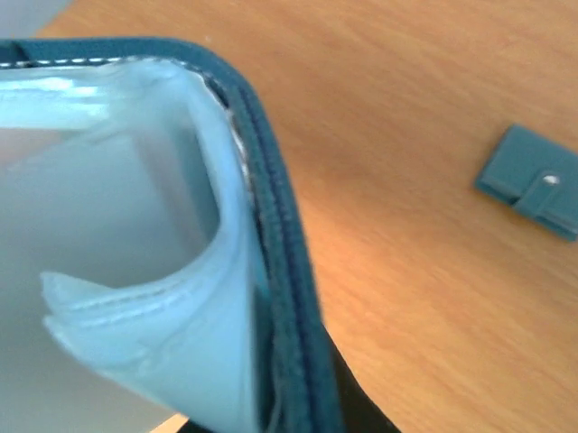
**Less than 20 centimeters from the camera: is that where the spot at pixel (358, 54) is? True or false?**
false

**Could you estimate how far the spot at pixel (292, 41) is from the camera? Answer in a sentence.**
Seen from the camera, the spot at pixel (292, 41) lies at a depth of 42.1 centimeters.

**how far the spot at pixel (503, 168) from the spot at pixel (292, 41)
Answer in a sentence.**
The segment joining the spot at pixel (503, 168) and the spot at pixel (292, 41) has a length of 27.1 centimeters.

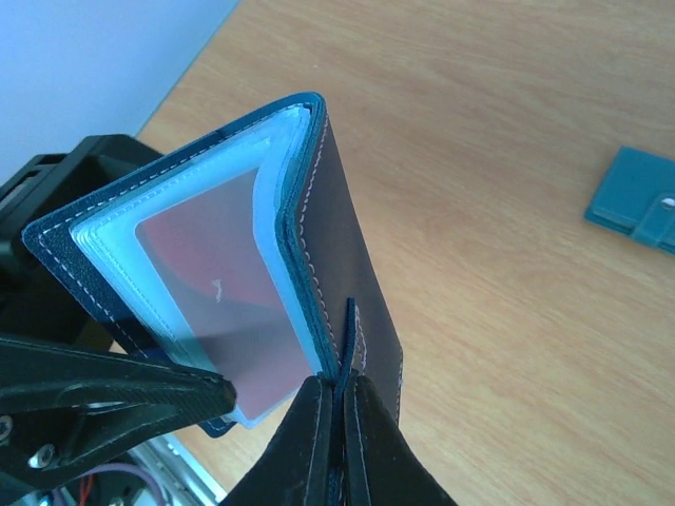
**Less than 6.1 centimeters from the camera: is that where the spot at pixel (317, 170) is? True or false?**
false

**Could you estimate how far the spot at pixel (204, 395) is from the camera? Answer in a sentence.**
Seen from the camera, the spot at pixel (204, 395) lies at a depth of 11.6 centimeters.

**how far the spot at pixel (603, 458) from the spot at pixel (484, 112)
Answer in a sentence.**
The segment joining the spot at pixel (603, 458) and the spot at pixel (484, 112) has a length of 34.1 centimeters.

